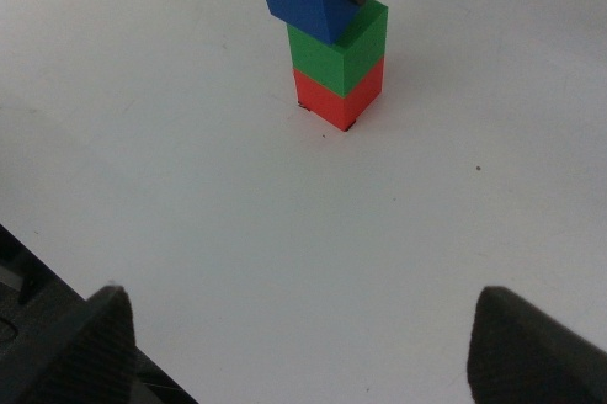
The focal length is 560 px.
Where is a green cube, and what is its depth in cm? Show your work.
Pixel: (337, 63)
Endpoints: (295, 67), (384, 39)
Apparent size = sqrt((384 - 295)**2 + (67 - 39)**2) = 93 px
Real size ~ 6.8 cm
Depth = focal length * real size / apparent size = 560 * 6.8 / 93 = 40.9 cm
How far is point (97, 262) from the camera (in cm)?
44.2
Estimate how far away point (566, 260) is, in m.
0.390
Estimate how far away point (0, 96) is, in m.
0.526
